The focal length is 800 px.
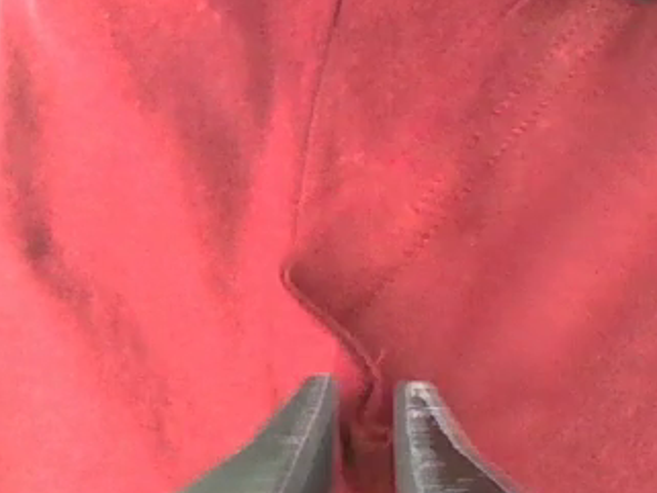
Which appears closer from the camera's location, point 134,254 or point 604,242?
point 604,242

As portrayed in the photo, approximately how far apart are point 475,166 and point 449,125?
1.2cm

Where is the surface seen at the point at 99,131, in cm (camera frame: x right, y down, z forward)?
(-5.9, -3.0, 21.5)

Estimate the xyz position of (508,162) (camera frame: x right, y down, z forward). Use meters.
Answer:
(0.044, -0.020, 0.190)

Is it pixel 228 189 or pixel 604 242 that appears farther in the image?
pixel 228 189

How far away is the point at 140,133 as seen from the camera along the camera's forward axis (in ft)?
0.698

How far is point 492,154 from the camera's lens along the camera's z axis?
191 millimetres

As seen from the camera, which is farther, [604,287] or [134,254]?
[134,254]

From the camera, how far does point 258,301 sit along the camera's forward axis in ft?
0.657

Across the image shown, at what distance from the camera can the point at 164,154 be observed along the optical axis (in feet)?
0.692

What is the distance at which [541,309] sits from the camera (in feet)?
0.602

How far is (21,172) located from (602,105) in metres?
0.149

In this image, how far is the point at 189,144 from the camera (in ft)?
0.689

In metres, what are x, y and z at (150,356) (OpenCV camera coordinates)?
(-0.044, 0.028, 0.205)

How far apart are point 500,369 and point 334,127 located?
0.071 metres

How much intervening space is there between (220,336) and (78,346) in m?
0.037

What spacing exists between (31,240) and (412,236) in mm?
98

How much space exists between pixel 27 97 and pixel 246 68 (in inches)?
2.37

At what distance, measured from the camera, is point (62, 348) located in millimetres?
207

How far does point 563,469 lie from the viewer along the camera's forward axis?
0.580 feet

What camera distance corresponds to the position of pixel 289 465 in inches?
3.92
